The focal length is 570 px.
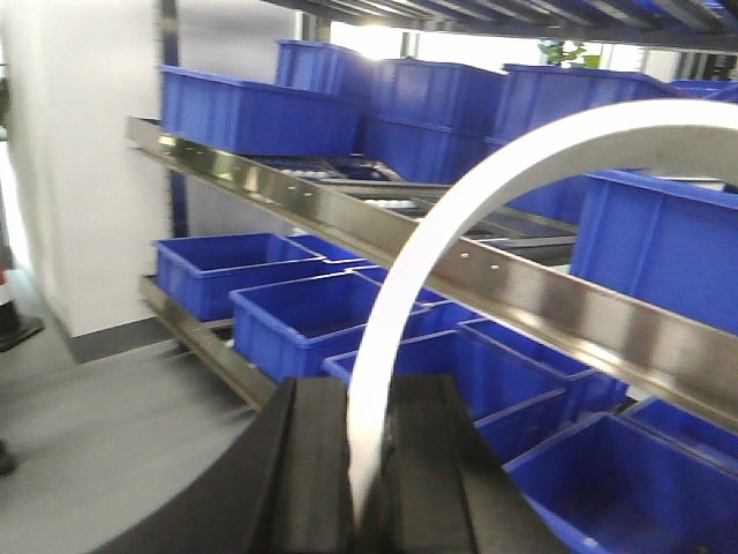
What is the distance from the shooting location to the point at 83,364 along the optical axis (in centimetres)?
219.6

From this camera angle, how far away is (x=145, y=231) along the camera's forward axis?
85.53 inches

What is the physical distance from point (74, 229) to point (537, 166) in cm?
216.1

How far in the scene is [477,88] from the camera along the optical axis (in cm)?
156.2

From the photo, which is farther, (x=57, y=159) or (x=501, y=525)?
(x=57, y=159)

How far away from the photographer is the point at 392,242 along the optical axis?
0.96m

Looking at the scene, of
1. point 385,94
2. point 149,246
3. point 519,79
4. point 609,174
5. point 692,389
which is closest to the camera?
point 692,389

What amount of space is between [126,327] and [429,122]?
4.761 feet

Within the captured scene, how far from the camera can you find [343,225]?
1.05 metres

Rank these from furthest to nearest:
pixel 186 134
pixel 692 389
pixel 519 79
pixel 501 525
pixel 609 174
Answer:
pixel 186 134
pixel 519 79
pixel 609 174
pixel 692 389
pixel 501 525

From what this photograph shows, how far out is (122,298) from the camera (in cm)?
221.4

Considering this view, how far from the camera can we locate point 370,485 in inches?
3.56

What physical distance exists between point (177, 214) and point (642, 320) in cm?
184.3

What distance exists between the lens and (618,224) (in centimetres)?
75.0

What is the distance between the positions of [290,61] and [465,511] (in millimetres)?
1692

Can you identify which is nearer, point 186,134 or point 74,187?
point 186,134

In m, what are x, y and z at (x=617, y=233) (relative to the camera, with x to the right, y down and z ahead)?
(0.344, -0.023, 0.754)

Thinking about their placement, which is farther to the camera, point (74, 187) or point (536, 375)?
point (74, 187)

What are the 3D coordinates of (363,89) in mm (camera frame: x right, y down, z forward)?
(27, -489, 1732)

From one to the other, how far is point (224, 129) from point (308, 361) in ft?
1.98

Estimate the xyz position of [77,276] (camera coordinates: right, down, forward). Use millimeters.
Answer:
(-1002, 92, 2083)

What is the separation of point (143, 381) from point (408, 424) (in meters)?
2.21

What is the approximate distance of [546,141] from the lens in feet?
0.38
